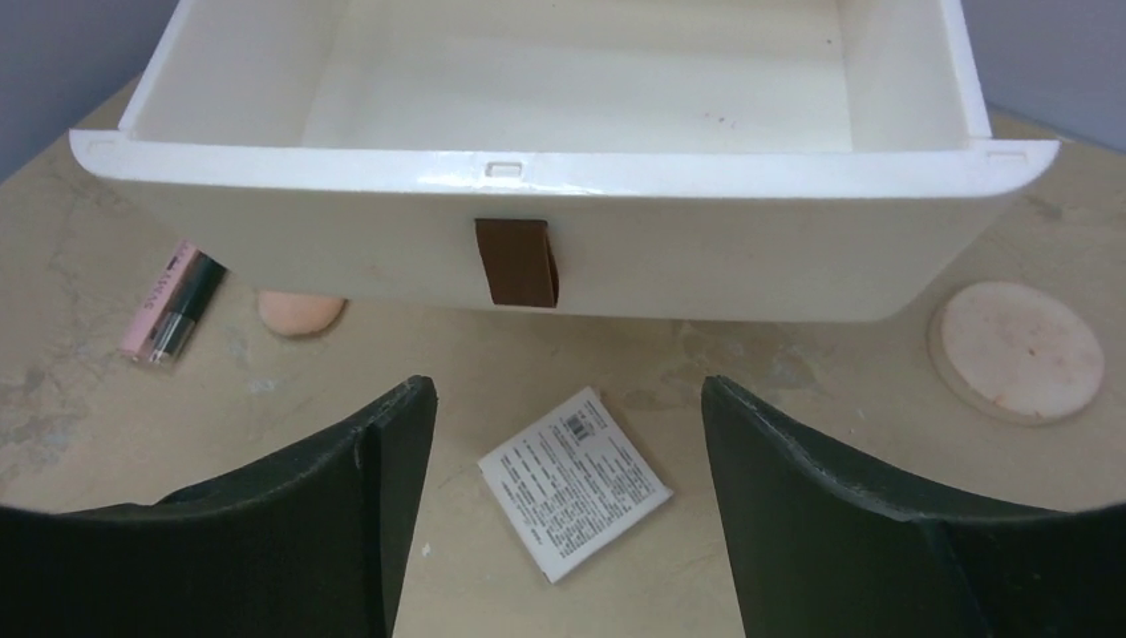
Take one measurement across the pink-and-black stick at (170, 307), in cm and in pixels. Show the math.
Real size ~ 3.7 cm
Opposite edges: (150, 295), (197, 322)
Apparent size = sqrt((197 - 150)**2 + (322 - 295)**2) = 54 px
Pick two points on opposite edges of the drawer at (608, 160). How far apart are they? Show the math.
Real size ~ 25.7 cm
Opposite edges: (77, 160), (1054, 160)
Apparent size = 1054 - 77 = 977 px
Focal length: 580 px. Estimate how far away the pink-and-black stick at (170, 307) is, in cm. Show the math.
Depth = focal length * real size / apparent size = 580 * 3.7 / 54 = 39.7 cm
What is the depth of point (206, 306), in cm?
40.2
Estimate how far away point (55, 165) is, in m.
0.473
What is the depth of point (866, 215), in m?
0.144
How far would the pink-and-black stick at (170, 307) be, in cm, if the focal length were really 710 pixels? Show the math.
Depth = focal length * real size / apparent size = 710 * 3.7 / 54 = 48.6 cm
